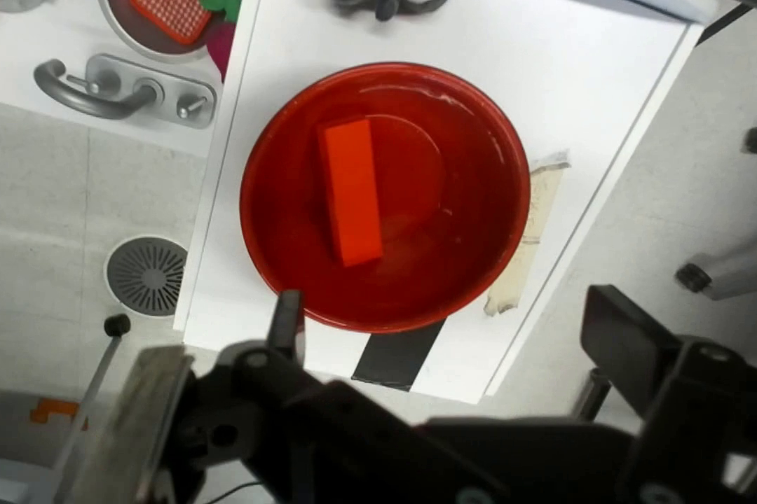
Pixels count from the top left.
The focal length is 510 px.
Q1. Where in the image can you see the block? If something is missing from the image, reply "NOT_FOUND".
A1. (354, 193)

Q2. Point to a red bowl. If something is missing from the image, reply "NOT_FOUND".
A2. (466, 280)

